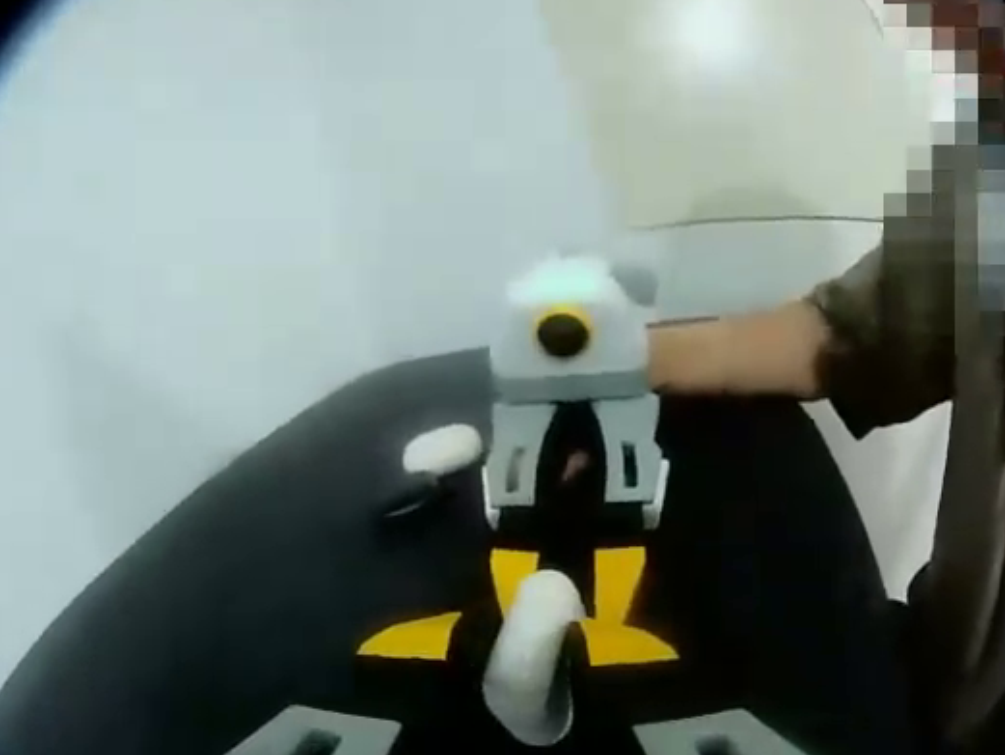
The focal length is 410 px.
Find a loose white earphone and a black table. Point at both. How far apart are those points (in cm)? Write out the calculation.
Loose white earphone: pixel (444, 450), depth ≈ 30.4 cm
Black table: pixel (236, 593), depth ≈ 22.4 cm
Gap across the image ≈ 17.8 cm
Depth gap = 30.4 - 22.4 = 8.0 cm
Straight-line distance = sqrt(gap across the image^2 + depth gap^2) = sqrt(17.8^2 + 8.0^2) = 19.5 cm
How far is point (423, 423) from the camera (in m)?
0.43
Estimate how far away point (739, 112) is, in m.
0.39
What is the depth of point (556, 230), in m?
0.59
